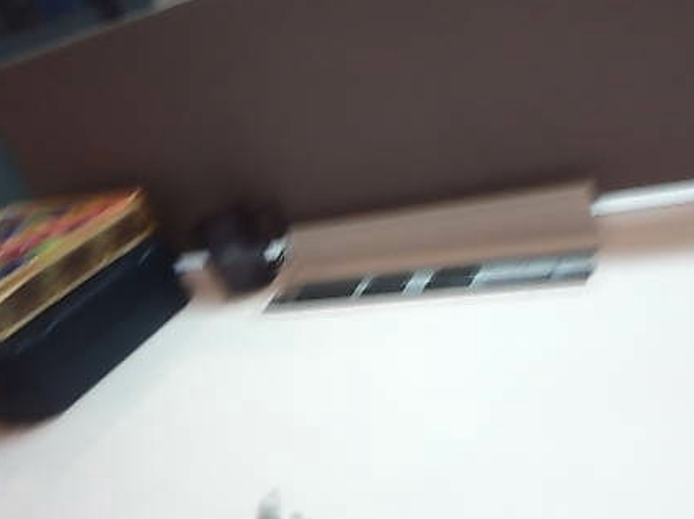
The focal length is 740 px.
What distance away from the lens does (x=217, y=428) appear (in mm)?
666

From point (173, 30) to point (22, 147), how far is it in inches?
13.38

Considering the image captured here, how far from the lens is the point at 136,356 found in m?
0.859

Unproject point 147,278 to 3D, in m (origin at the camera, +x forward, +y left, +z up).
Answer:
(0.924, 0.247, -0.023)

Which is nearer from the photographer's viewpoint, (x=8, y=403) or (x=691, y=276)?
(x=691, y=276)

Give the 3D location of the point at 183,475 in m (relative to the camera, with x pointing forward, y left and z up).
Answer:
(0.622, 0.136, -0.180)

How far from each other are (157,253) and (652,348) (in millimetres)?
613

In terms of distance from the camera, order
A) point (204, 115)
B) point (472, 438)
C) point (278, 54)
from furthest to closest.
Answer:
point (204, 115), point (278, 54), point (472, 438)

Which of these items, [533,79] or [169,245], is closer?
[533,79]

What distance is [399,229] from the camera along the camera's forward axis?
0.847m

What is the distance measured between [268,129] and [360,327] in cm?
28.9

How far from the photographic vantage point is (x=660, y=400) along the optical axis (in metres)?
0.501

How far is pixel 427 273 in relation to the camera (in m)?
0.781

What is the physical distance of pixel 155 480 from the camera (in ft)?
2.074

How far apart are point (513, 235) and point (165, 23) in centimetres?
45.8

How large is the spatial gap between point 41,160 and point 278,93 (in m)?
0.403

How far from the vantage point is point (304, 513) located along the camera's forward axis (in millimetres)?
531

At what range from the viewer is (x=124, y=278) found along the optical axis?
89.5 cm

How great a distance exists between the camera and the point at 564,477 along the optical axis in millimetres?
474

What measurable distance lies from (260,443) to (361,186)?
0.368 metres

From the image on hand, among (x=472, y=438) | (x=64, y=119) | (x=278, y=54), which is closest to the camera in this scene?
(x=472, y=438)

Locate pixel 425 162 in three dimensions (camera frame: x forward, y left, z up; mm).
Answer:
(838, -89, 110)

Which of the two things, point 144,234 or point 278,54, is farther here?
point 144,234
